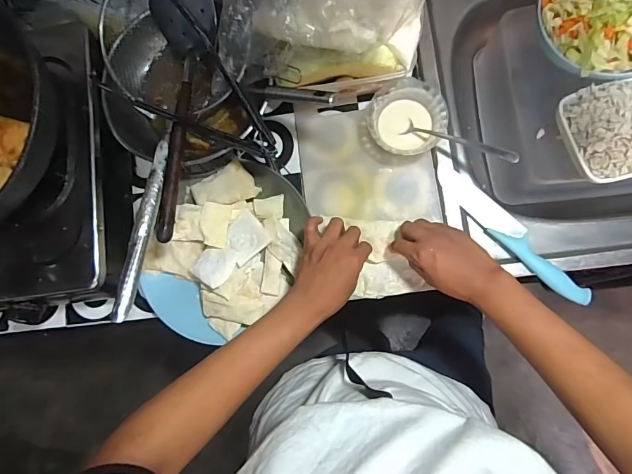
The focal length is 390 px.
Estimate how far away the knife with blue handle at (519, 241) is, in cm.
55.0
